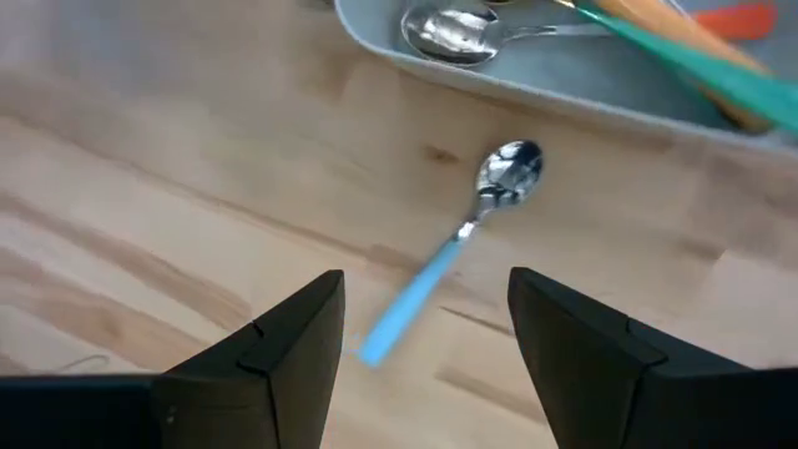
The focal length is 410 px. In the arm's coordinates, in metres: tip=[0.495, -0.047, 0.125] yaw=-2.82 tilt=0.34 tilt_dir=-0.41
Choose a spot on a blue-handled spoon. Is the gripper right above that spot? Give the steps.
Blue-handled spoon: pixel (455, 243)
Going straight down, the gripper lands at: (473, 225)
Gap right in the image ≈ -0.010 m
Gap up in the image ≈ -0.010 m
Image right, in the arm's axes = (cos(yaw), sin(yaw)) = (cos(-2.82), sin(-2.82)) = (-0.949, -0.316)
Image up, in the arm's axes = (-sin(yaw), cos(yaw)) = (0.316, -0.949)
Move = gap right × image right + gap up × image up = -0.010 × (-0.949, -0.316) + (-0.010) × (0.316, -0.949) = (0.006, 0.013) m
Target = tip + move = (0.495, -0.047) + (0.006, 0.013) = (0.501, -0.034) m
Length of the move = √(0.006² + 0.013²) = 0.014 m
Lined up (within 0.02 m)? 0.014 < 0.02, so yes
